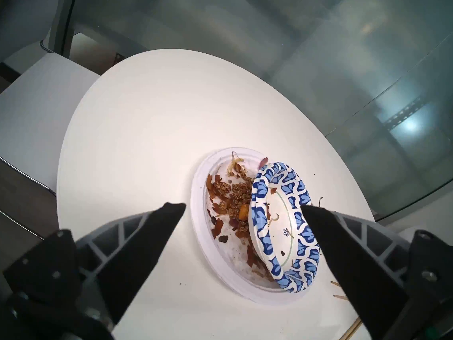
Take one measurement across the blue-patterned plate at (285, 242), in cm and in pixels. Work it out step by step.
Physical size ≈ 16.5 cm
Edges: (270, 163), (294, 292)
Size in the image = √((294 - 270)² + (292 - 163)²) = 131 px
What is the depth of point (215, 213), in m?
0.269
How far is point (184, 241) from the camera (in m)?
0.223
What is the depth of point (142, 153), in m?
0.255
